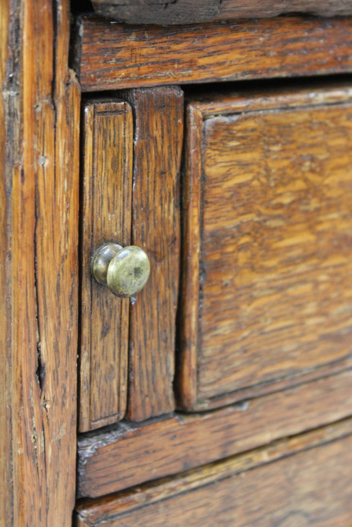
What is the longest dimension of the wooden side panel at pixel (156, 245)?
about 0.130 m
